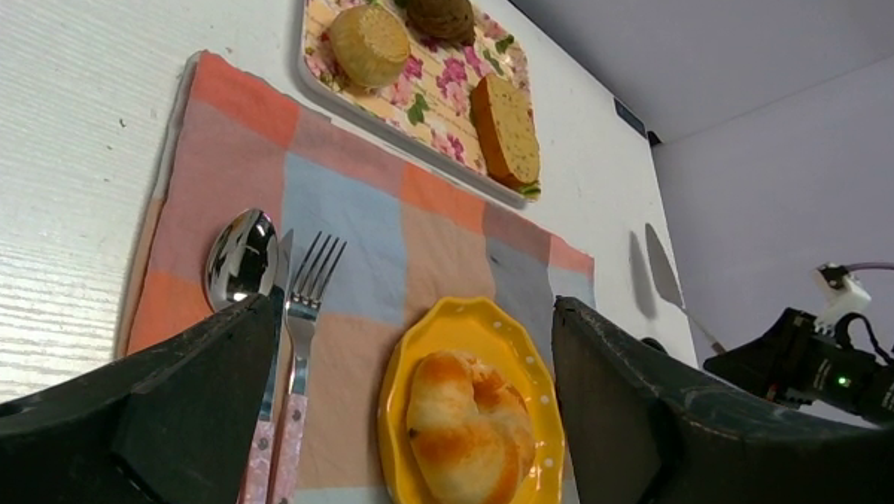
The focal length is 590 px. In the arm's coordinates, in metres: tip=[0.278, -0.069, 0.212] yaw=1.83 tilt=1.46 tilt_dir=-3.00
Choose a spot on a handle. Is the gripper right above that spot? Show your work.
Handle: pixel (291, 427)
Where the gripper would land: (109, 421)
Offset right in the picture ≈ 0.092 m
Offset up in the picture ≈ 0.013 m
Picture right, in the arm's axes = (cos(yaw), sin(yaw)) = (cos(1.83), sin(1.83)) = (-0.256, 0.967)
Picture up, in the arm's axes = (-sin(yaw), cos(yaw)) = (-0.967, -0.256)
Move = offset right × picture right + offset up × picture up = 0.092 × (-0.256, 0.967) + 0.013 × (-0.967, -0.256) = (-0.036, 0.086) m
New position = tip + move = (0.278, -0.069) + (-0.036, 0.086) = (0.242, 0.017) m
Distance to move = √((-0.036)² + 0.086²) = 0.093 m
Lined up (within 0.02 m)? 0.093 ≥ 0.02, so no
